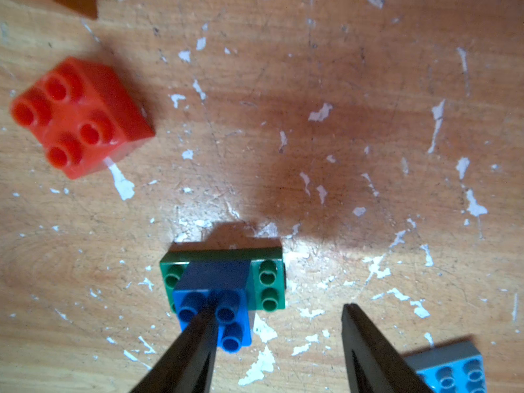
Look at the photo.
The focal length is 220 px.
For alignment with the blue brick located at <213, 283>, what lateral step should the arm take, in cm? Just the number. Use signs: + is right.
-3.0
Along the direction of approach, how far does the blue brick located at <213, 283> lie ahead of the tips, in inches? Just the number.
0.3
